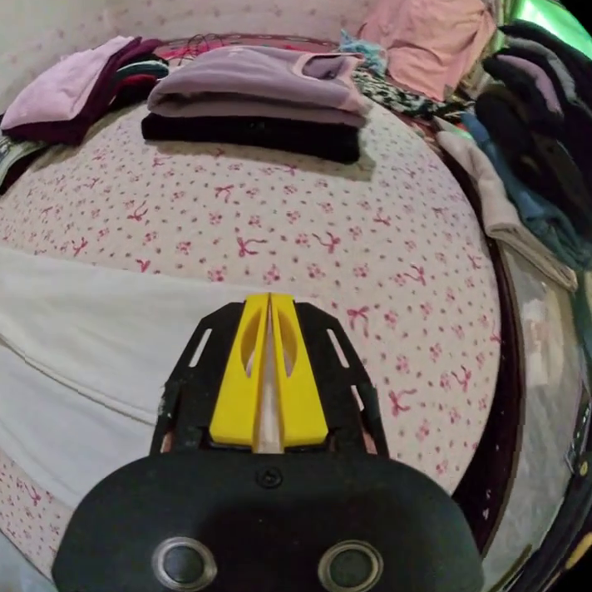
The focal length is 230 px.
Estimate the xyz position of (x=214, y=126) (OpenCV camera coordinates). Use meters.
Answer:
(-0.108, -0.239, 0.263)

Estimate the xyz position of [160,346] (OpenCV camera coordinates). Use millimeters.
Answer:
(-111, 42, 168)

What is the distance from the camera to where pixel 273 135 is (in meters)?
0.271

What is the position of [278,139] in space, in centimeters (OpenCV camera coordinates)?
(-1.8, -21.3, 27.6)

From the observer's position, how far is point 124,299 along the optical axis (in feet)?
0.577

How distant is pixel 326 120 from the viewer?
24.9cm

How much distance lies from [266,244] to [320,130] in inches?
7.12

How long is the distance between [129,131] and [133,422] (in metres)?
0.465

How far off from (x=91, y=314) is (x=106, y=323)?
21 millimetres

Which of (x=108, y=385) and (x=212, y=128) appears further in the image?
(x=212, y=128)

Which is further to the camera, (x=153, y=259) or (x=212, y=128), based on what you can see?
(x=212, y=128)

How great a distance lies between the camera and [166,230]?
8.61 inches

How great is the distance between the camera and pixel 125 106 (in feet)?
1.102

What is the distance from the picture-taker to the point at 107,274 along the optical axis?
0.604 feet

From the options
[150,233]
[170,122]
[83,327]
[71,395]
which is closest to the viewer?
[71,395]

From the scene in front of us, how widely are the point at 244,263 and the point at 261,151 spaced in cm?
18.6

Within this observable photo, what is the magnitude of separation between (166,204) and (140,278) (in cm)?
10.0

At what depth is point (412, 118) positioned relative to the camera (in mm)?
585

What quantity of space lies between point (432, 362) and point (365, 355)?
76 mm

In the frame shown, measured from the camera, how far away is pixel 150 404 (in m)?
0.147

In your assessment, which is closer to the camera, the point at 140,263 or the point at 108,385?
the point at 108,385

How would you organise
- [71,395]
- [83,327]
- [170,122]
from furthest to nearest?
1. [170,122]
2. [83,327]
3. [71,395]

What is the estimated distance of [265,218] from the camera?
0.241 m
